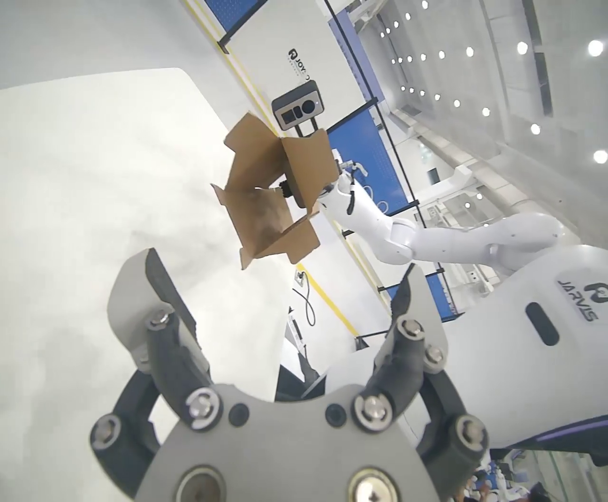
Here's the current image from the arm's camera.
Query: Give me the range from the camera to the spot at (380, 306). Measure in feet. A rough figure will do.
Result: From where the picture was taken, the spot at (380, 306) is about 12 ft away.
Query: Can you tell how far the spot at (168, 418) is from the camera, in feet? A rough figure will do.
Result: The estimated depth of the spot at (168, 418) from the camera is 1 ft.
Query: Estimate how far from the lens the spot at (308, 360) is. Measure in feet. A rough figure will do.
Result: The spot at (308, 360) appears at a camera distance of 5 ft.
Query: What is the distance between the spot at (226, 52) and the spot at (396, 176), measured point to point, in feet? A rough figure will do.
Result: The real-world distance between the spot at (226, 52) and the spot at (396, 176) is approximately 8 ft.
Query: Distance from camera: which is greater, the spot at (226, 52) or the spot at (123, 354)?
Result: In this photo, of the spot at (226, 52) and the spot at (123, 354), the more distant one is the spot at (226, 52).
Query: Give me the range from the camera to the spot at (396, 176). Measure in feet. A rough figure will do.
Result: Along the camera's viewing axis, the spot at (396, 176) is 10 ft out.
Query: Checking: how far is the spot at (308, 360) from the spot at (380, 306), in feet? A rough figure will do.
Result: The distance of the spot at (308, 360) from the spot at (380, 306) is about 8 ft.
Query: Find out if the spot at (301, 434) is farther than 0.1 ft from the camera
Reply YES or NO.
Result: YES
